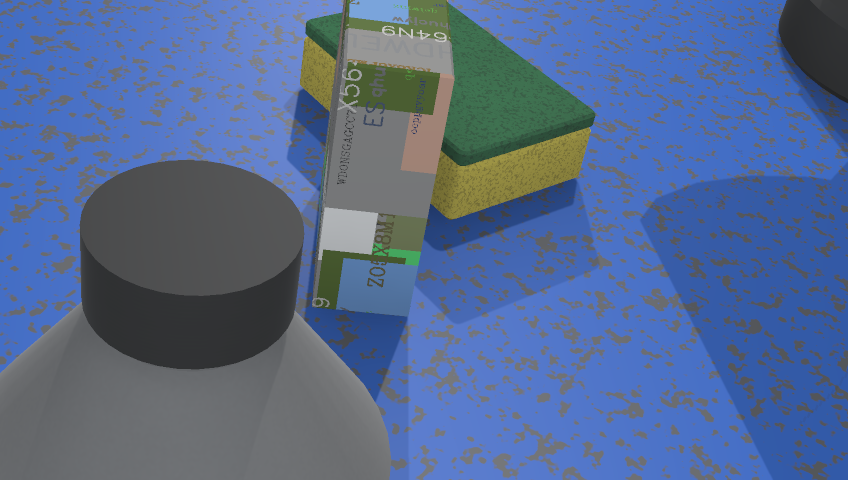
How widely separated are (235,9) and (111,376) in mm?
368

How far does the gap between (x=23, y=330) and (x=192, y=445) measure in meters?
0.200

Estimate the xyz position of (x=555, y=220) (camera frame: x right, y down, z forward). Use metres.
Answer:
(0.046, -0.007, 0.432)

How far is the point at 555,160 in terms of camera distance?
43.7 cm

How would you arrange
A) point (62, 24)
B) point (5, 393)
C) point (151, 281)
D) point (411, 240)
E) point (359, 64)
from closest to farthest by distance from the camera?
point (151, 281) → point (5, 393) → point (359, 64) → point (411, 240) → point (62, 24)

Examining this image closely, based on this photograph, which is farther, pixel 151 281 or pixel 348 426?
pixel 348 426

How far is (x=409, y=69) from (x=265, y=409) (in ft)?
0.555

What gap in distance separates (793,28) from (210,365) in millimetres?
446

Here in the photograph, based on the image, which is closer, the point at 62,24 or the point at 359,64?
the point at 359,64

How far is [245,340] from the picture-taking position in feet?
0.542

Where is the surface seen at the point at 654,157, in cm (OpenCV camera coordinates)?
(8.9, -3.2, 47.5)

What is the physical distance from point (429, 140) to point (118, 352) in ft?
0.595

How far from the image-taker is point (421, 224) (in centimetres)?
35.7

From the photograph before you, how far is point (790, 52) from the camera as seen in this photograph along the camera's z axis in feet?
1.814

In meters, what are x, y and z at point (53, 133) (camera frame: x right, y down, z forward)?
(-0.128, -0.037, 0.427)

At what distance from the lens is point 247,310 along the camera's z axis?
0.531 ft

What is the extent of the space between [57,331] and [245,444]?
0.115 ft

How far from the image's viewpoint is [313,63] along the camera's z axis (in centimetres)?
46.1

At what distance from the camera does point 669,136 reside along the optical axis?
48.9 centimetres

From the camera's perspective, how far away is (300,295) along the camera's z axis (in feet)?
1.247

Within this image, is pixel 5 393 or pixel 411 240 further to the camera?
pixel 411 240

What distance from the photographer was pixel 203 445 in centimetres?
16.9

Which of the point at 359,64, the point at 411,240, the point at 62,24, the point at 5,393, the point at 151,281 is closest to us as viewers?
the point at 151,281
